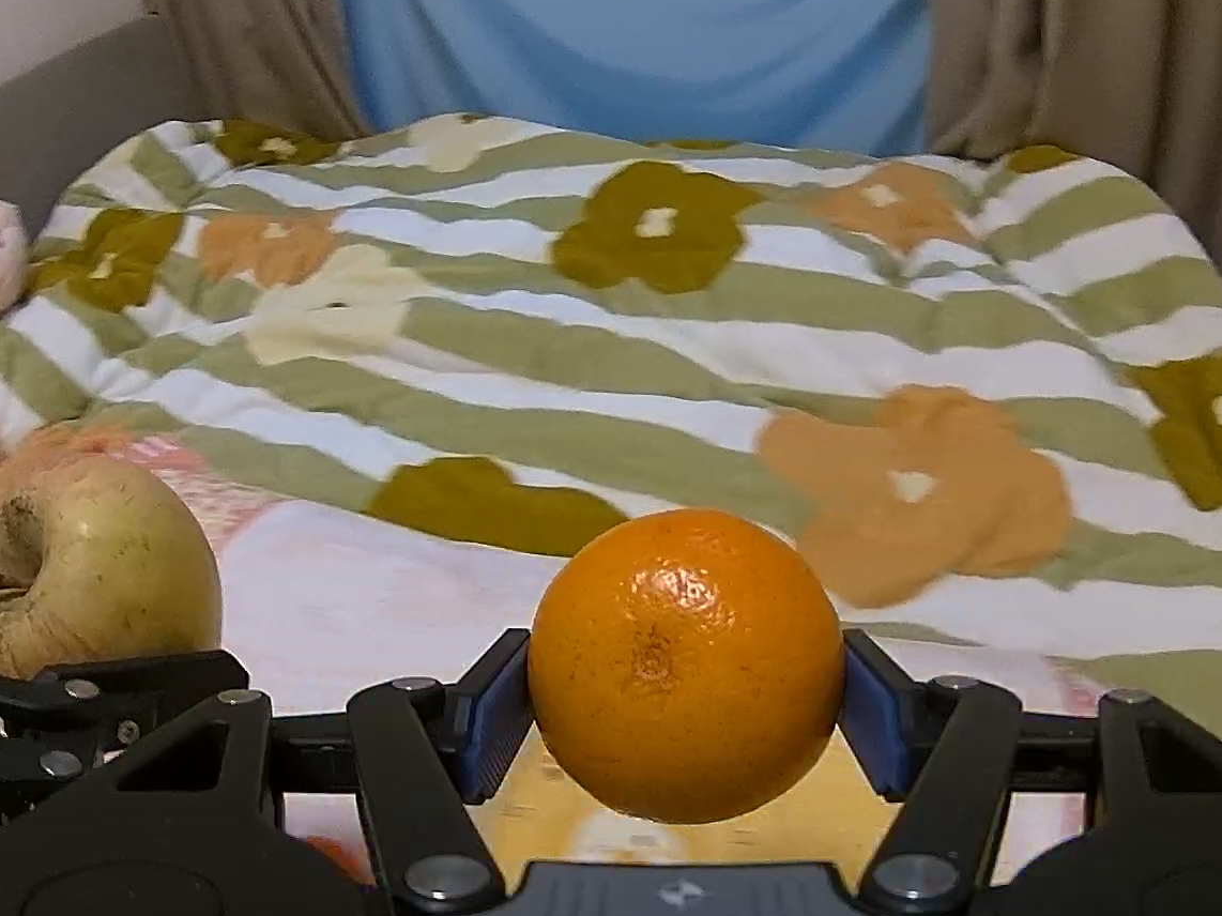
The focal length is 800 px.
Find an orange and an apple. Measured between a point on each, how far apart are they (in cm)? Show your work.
Orange: pixel (687, 655), depth ~ 11.3 cm
Apple: pixel (92, 563), depth ~ 13.1 cm
Gap in the image plane ~ 12.2 cm
Depth gap = 13.1 - 11.3 = 1.8 cm
Total distance = sqrt(gap in the image plane**2 + depth gap**2) = sqrt(12.2**2 + 1.8**2) = 12.3 cm
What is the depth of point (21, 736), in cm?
9.1
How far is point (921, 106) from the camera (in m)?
1.291
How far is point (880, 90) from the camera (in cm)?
129.1
